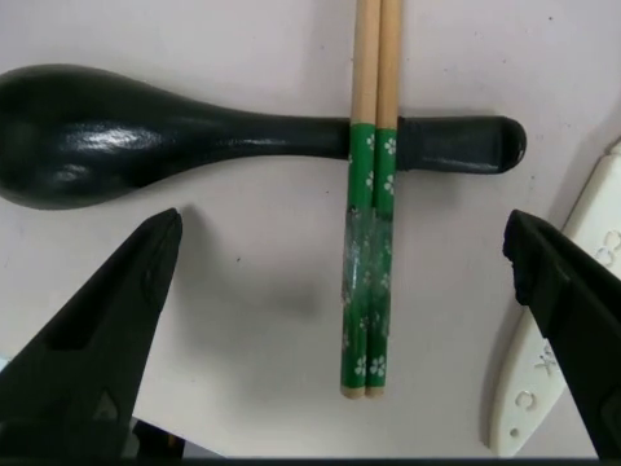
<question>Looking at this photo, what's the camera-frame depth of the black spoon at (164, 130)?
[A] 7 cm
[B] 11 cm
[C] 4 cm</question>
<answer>B</answer>
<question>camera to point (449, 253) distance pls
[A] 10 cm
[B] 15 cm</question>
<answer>B</answer>
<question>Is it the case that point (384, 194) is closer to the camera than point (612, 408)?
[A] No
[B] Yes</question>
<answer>A</answer>
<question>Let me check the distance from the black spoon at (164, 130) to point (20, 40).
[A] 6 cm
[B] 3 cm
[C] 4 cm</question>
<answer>A</answer>
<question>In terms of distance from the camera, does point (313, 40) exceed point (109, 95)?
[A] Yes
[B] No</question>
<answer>A</answer>
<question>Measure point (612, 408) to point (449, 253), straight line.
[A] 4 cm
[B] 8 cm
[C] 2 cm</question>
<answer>B</answer>
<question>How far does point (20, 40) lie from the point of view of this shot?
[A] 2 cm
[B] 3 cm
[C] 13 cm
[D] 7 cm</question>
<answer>C</answer>
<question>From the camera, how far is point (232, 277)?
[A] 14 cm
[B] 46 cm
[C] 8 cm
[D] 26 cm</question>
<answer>A</answer>
